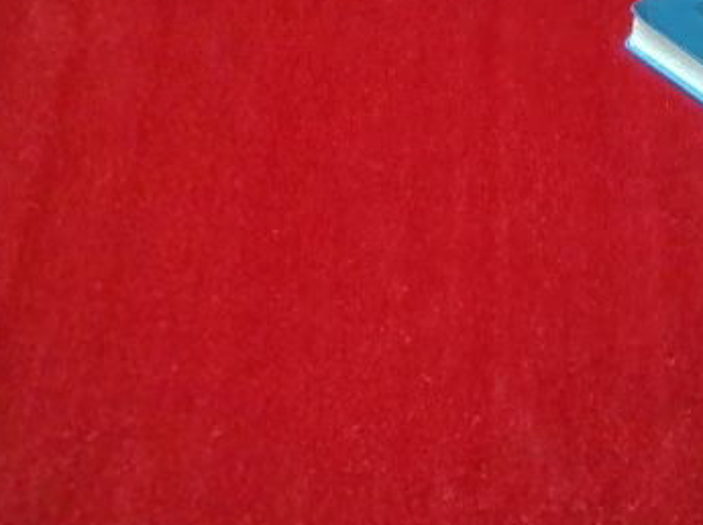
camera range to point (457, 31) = 16 in
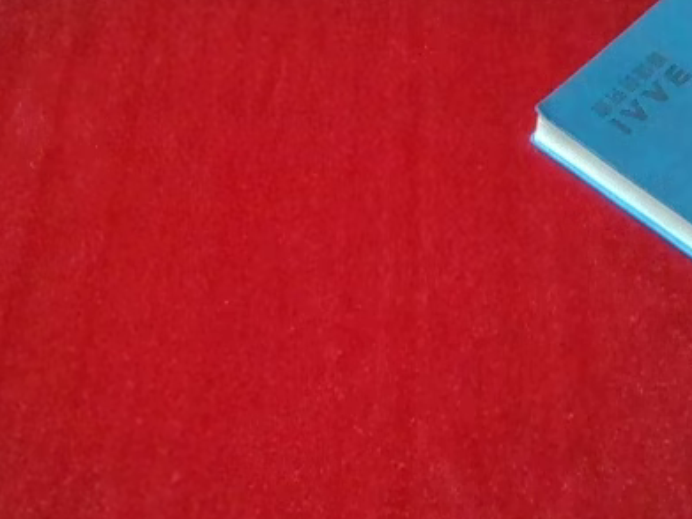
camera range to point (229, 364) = 15 in
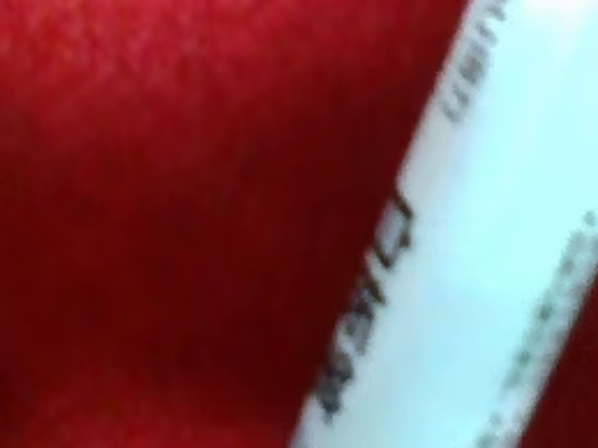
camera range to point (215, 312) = 4 in
